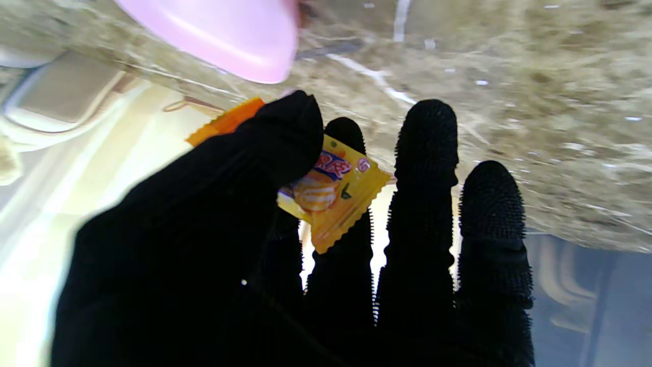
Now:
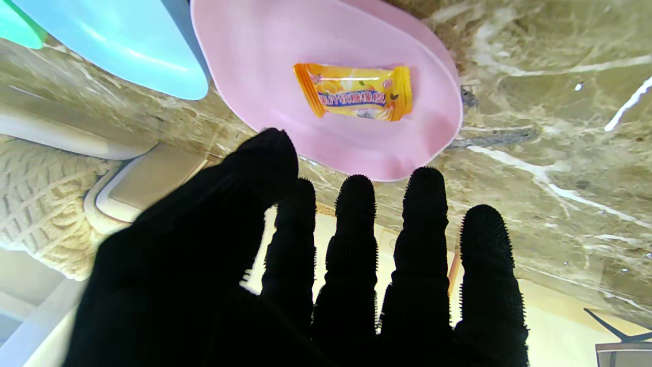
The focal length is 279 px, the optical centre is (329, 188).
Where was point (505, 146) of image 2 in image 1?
[349, 54]
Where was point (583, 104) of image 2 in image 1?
[377, 19]
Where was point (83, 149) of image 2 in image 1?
out of view
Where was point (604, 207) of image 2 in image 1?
hidden
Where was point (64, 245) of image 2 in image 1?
out of view
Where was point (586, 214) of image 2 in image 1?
hidden
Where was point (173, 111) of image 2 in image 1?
[73, 12]
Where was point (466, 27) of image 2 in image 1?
out of view
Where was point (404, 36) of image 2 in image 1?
out of view
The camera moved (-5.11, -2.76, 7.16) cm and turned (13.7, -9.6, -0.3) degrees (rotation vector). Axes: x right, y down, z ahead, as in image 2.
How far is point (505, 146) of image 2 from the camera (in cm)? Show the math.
In image 1: (349, 54)
Lens distortion: small
Corrected for the turn = (349, 54) rotated by (-13.7, 9.6, 0.3) degrees = (394, 127)
Disparity in x = 394 - 505 = -111 px
Pixels from centre = 394 - 329 = 65 px
Depth = (focal length * move right - pixels from centre * move ahead) / disparity = (279 * (-5.11) - 65 * 7.16) / (-111) = (-1425.69 - 465.4) / (-111) = -1891.09 / (-111) = 17.0 cm
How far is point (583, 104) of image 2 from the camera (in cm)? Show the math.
In image 1: (377, 19)
Lens distortion: small
Corrected for the turn = (377, 19) rotated by (-13.7, 9.6, 0.3) degrees = (420, 96)
Disparity in x = 420 - 583 = -163 px
Pixels from centre = 420 - 329 = 91 px
Depth = (focal length * move right - pixels from centre * move ahead) / disparity = (279 * (-5.11) - 91 * 7.16) / (-163) = (-1425.69 - 651.56) / (-163) = -2077.25 / (-163) = 12.7 cm
